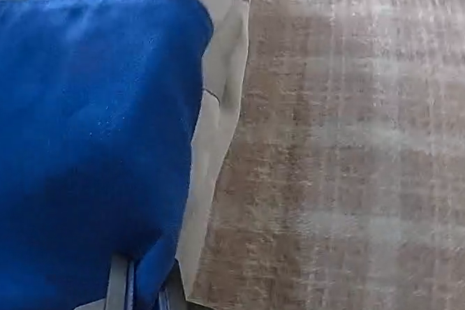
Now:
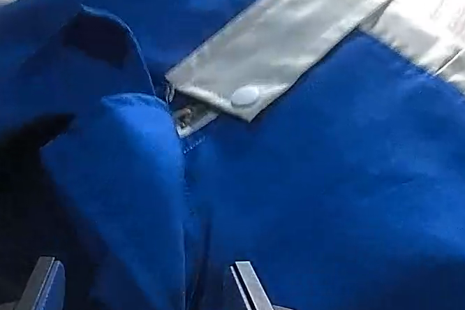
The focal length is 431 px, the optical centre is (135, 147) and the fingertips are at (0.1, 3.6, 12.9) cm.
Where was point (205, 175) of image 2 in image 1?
out of view
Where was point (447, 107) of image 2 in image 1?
[42, 18]
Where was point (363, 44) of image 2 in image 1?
out of view
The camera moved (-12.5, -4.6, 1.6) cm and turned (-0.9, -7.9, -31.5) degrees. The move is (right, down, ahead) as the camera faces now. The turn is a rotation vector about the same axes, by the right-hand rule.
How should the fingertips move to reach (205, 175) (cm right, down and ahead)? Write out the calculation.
Match in image 1: out of view, so can't triangulate
Depth ≈ 18.7 cm
Right of the camera = (x - centre x) · depth / focal length = (205 - 135) · 18.7 / 431 = 3.0 cm
Down from the camera = (y - centre y) · depth / focal length = (175 - 147) · 18.7 / 431 = 1.2 cm
From the fingertips = (right, down, depth) - fingertips = (3.0, 1.2, 18.7) - (0.1, 3.6, 12.9) = (2.9, -2.4, 5.8) cm
Between the fingers? no
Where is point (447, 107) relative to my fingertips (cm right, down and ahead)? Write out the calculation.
Match in image 1: (42, 18)
Lens distortion: too large to triangulate
Depth ≈ 15.7 cm
Right of the camera ≈ 14.2 cm
Down from the camera ≈ -1.8 cm
From the fingertips = (right, down, depth) - fingertips = (14.2, -1.8, 15.7) - (0.1, 3.6, 12.9) = (14.1, -5.4, 2.8) cm
Between the fingers? no
